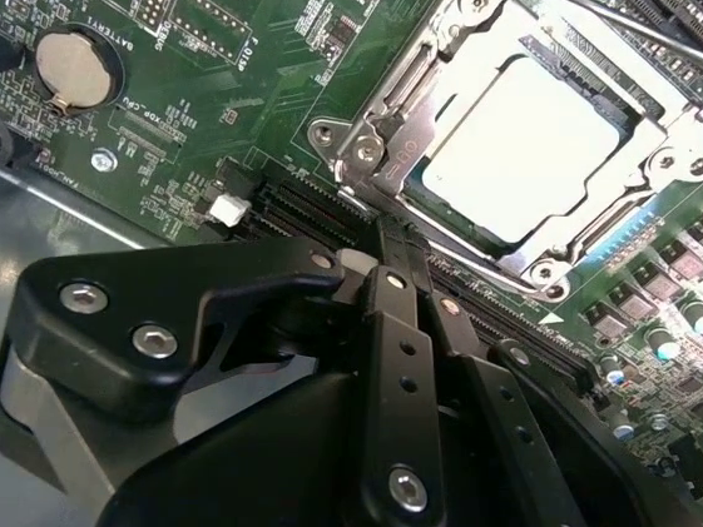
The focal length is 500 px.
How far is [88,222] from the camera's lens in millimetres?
159

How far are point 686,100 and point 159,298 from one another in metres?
0.141

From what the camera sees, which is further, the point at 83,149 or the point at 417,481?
the point at 83,149

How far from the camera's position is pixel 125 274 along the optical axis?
0.261 ft

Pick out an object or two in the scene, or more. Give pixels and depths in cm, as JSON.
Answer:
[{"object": "round coin battery", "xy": [74, 70], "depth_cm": 13.5}, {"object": "cpu cover", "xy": [390, 127], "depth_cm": 13.8}, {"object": "thin metal lever rod", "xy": [659, 40], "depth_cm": 12.4}]

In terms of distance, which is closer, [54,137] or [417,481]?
[417,481]

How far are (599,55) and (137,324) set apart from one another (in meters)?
0.126

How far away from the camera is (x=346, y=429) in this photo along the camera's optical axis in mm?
75

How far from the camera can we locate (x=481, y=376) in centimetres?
9.4

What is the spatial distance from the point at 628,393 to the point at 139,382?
0.627 feet

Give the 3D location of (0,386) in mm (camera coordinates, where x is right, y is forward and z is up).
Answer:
(-52, 73, -18)

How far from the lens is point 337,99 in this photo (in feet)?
0.459

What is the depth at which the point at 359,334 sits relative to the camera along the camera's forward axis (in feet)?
0.324

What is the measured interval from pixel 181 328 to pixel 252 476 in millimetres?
25

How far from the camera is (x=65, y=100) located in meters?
0.140

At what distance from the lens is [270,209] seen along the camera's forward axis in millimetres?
154

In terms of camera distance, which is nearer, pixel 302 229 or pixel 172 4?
pixel 172 4

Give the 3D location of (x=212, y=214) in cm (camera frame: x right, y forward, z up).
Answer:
(-3.9, 14.2, 1.4)
